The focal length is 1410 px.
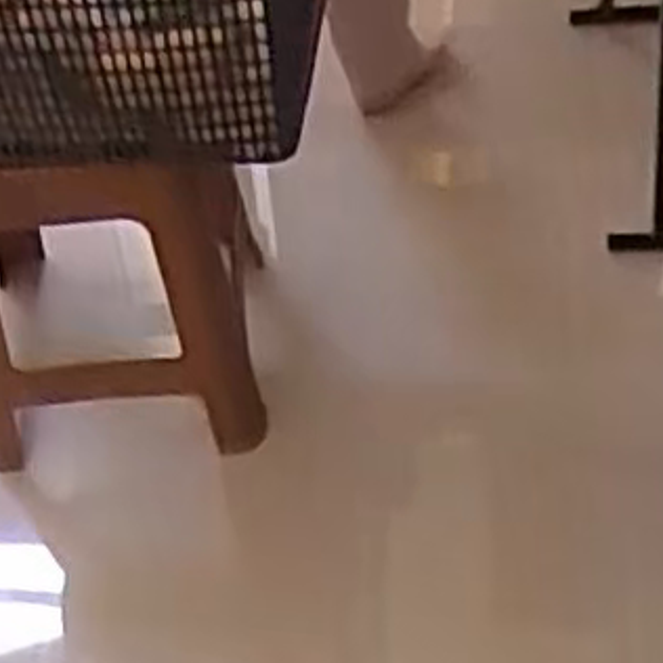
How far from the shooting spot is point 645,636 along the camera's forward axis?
2098 millimetres

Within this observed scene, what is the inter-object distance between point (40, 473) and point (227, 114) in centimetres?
69.7

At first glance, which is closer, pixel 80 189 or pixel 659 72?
pixel 80 189

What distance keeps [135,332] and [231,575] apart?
1.290 ft

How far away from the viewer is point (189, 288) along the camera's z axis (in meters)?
1.514

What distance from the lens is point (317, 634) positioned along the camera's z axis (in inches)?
72.73

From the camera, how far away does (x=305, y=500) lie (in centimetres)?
185.1

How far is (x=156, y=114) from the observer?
1.299 metres

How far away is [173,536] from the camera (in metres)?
1.837

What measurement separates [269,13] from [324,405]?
731 millimetres

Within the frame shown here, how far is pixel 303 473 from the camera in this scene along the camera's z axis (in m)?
1.849

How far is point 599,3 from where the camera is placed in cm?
217.8

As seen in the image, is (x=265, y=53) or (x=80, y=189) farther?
(x=80, y=189)

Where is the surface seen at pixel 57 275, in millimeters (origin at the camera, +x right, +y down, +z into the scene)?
(-390, -79, 1988)

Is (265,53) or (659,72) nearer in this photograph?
(265,53)

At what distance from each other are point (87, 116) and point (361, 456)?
0.704 m

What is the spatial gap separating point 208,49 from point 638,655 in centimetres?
126.3

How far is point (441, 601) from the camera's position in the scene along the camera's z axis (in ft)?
7.302

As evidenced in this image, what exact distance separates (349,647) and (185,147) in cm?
78.6

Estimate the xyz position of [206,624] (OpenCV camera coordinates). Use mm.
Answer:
(-165, 385, 1843)

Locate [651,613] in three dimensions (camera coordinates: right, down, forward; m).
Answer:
(0.470, 0.415, 2.088)

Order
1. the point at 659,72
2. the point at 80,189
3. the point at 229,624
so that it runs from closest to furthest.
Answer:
1. the point at 80,189
2. the point at 229,624
3. the point at 659,72

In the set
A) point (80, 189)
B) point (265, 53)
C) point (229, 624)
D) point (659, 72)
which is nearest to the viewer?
point (265, 53)
